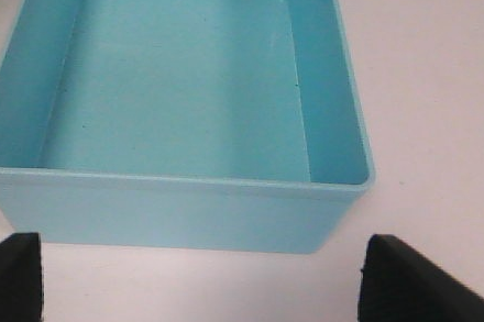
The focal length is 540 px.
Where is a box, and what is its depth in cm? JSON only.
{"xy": [169, 106], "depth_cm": 47.4}
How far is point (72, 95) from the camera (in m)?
0.47
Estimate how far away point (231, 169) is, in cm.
44.0
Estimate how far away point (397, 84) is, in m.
0.51
